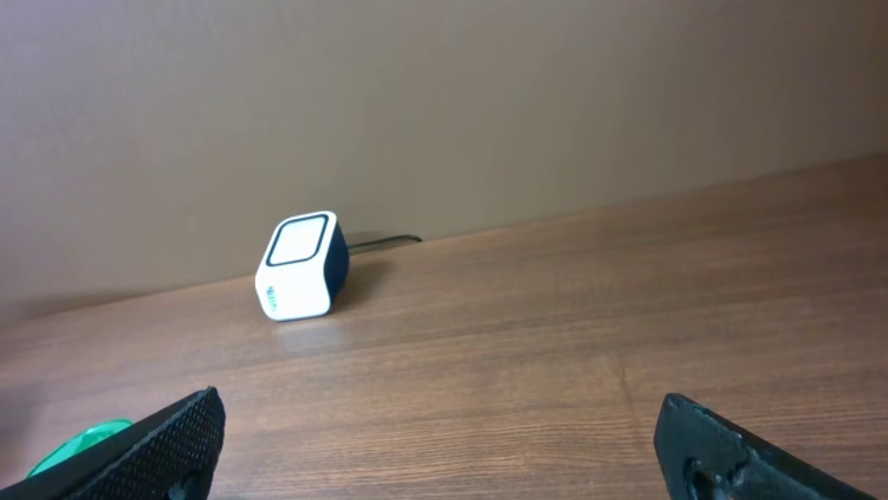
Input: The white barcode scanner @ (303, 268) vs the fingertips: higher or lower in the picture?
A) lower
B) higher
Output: B
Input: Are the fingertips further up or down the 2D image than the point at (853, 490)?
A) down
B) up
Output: B
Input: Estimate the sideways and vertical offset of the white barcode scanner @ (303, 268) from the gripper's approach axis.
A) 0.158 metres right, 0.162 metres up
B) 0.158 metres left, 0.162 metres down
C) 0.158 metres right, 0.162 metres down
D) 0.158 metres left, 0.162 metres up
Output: B
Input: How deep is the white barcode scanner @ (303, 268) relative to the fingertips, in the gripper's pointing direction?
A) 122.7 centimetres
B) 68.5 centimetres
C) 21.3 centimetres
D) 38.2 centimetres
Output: D
